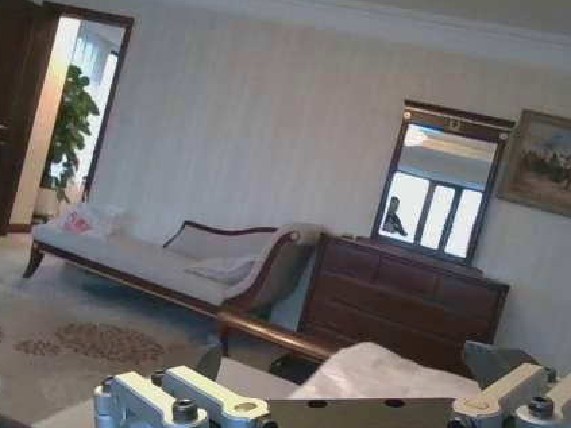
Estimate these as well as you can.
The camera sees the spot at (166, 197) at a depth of 432 centimeters.
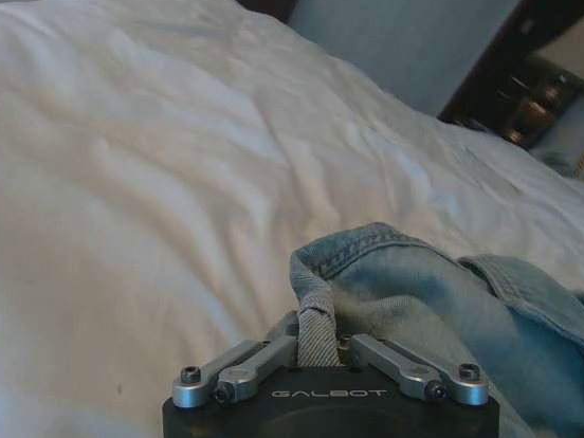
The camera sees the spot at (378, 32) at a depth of 332 centimeters.
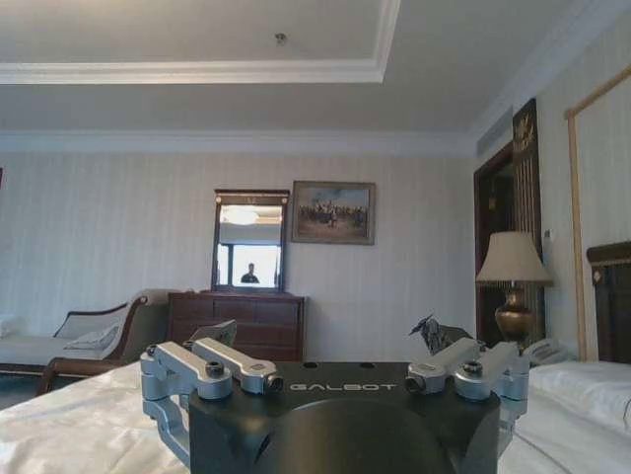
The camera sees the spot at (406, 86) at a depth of 302 centimeters.
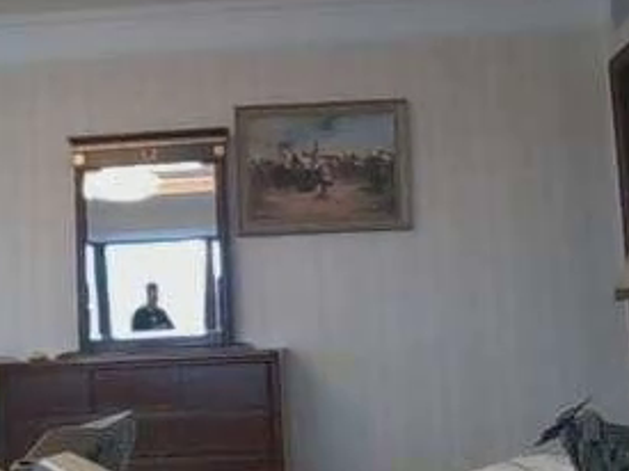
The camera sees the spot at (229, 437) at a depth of 366 centimeters.
